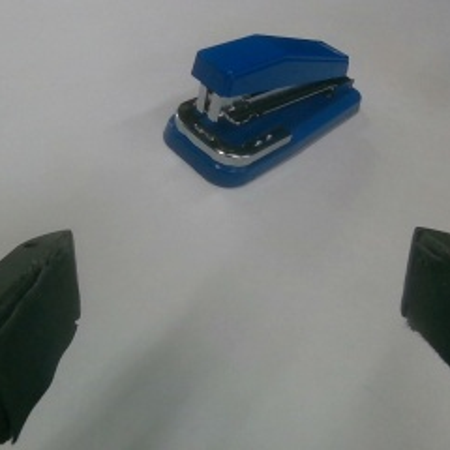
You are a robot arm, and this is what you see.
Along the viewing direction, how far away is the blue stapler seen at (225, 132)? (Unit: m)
about 0.207 meters

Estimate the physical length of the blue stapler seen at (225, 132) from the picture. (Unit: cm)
about 10.9 centimeters

